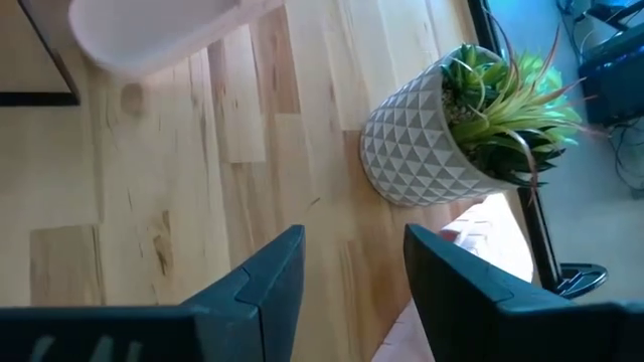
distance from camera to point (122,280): 24 cm
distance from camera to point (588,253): 209 cm
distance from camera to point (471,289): 7 cm
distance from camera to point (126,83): 27 cm
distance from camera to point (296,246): 9 cm
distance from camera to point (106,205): 25 cm
